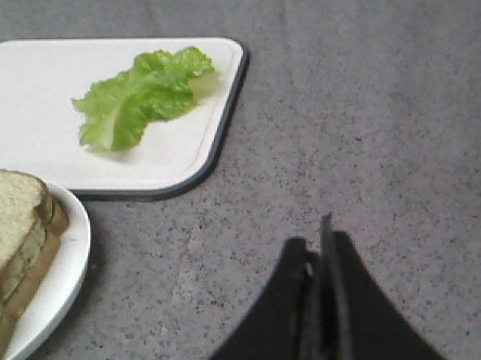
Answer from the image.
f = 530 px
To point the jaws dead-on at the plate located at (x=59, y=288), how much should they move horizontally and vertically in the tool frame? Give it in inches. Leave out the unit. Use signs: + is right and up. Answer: (-6.6, -5.9)
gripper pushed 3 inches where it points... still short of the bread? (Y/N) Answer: Y
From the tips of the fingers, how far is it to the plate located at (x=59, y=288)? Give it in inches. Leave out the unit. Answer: 11.8
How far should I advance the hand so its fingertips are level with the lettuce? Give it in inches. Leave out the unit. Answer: 14.8
